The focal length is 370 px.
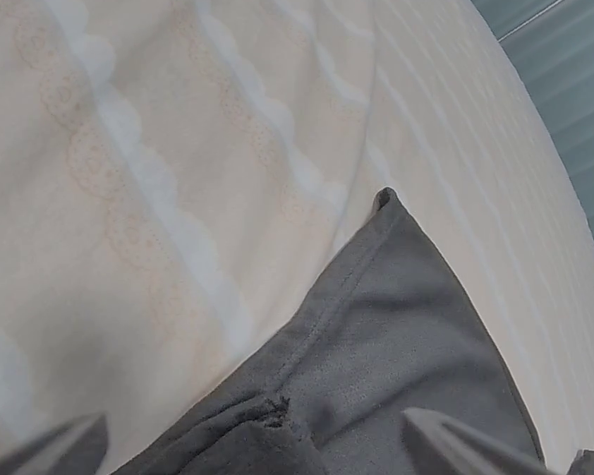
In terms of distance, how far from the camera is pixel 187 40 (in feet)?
0.53

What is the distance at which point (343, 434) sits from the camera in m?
0.14

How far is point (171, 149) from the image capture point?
13.9cm

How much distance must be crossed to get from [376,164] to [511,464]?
19.0cm

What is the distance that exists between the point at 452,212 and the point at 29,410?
0.970ft

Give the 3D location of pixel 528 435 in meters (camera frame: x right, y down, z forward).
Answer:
(0.201, 0.165, 0.265)

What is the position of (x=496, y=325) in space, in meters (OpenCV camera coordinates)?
(0.168, 0.072, 0.286)

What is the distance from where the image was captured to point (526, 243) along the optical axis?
41.5 cm

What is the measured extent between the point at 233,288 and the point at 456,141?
304mm

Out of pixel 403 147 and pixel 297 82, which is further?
pixel 403 147

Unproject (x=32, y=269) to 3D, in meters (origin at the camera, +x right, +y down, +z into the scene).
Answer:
(-0.080, 0.010, 0.093)

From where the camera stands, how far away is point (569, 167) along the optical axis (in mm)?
1257

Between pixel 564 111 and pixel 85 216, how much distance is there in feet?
5.25

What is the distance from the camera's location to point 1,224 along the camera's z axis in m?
0.09

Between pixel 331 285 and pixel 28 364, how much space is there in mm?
121

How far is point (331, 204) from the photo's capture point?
18.7 centimetres

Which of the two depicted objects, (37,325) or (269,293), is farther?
(269,293)

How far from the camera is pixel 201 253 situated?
13.4 cm

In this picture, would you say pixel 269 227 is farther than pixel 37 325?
Yes

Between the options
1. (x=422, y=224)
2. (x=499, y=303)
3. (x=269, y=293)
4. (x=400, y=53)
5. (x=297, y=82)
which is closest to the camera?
(x=269, y=293)

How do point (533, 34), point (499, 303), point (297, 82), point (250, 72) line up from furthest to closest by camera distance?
point (533, 34) → point (499, 303) → point (297, 82) → point (250, 72)

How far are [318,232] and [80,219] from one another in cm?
10.5

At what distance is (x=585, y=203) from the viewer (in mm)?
1267
